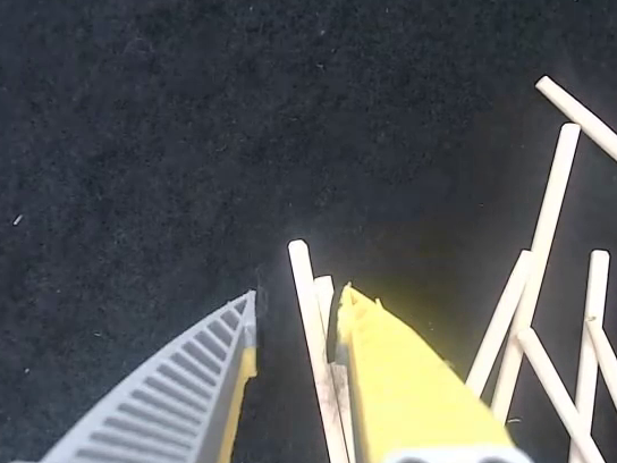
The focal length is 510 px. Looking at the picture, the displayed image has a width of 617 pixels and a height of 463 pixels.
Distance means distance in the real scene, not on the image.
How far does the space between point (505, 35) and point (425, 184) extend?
0.182 ft

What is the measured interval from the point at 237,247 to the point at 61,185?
0.177 feet

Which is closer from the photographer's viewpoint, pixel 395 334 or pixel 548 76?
pixel 395 334

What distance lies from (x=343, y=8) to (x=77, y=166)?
94 millimetres

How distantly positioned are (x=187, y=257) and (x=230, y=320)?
0.038m

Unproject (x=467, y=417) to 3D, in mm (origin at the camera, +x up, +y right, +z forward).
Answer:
(-32, 27, 88)

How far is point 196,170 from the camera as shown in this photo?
0.515 ft

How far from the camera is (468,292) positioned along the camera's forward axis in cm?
16.8

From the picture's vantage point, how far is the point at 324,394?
16.2 cm

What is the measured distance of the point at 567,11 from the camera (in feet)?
0.560

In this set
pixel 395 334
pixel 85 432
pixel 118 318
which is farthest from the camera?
pixel 118 318

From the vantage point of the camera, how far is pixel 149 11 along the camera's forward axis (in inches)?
6.11

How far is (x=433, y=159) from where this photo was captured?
0.166m

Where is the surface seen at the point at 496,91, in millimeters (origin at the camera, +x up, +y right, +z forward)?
(46, 61, 168)

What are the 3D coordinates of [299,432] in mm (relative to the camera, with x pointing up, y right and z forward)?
(-63, -3, 161)

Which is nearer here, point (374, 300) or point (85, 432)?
point (85, 432)

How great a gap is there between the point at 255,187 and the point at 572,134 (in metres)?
0.106

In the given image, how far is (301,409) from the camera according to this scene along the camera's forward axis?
0.530 feet

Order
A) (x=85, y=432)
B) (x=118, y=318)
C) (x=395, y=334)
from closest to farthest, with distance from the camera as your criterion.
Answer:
(x=85, y=432) < (x=395, y=334) < (x=118, y=318)

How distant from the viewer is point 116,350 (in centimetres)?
15.5

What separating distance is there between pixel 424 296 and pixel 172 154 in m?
0.090

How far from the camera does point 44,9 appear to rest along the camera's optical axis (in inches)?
6.00

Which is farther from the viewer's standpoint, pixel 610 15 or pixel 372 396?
pixel 610 15
